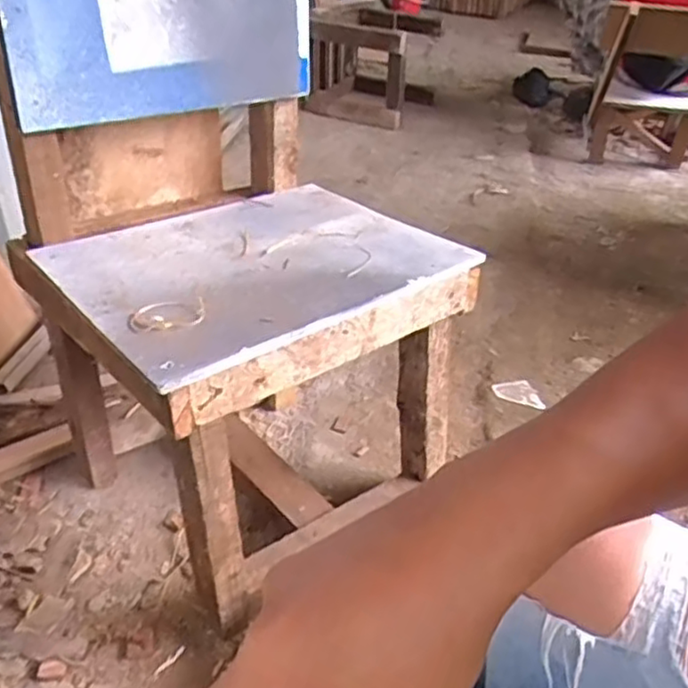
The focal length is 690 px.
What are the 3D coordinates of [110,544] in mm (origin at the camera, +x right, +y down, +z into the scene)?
(-312, 268, 944)

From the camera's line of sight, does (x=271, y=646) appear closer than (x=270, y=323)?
Yes

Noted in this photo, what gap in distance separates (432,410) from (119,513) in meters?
0.465

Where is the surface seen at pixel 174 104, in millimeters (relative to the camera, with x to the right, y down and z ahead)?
(-199, -282, 808)

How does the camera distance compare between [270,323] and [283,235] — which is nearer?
[270,323]

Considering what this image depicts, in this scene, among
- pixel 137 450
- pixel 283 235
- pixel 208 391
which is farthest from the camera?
pixel 137 450

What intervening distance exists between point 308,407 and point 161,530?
1.034 ft

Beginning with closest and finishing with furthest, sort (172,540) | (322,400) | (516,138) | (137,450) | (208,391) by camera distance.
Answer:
(208,391)
(172,540)
(137,450)
(322,400)
(516,138)

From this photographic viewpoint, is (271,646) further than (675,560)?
No

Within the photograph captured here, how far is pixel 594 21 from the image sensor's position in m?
2.018

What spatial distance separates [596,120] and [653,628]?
208.9cm

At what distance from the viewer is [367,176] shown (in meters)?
1.913

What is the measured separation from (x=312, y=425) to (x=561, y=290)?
2.161 ft

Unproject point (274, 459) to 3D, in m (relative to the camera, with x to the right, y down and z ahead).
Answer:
(-0.098, 0.163, 0.984)

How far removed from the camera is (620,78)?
77.36 inches

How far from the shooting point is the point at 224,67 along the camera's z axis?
827 mm

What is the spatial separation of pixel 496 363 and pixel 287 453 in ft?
1.435

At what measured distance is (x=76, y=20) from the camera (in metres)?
0.705

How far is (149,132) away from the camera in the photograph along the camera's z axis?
887 millimetres

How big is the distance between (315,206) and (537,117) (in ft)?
5.527

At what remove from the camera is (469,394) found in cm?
121.1

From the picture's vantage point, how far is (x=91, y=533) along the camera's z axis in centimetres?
95.0

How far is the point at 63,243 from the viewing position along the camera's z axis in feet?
2.651
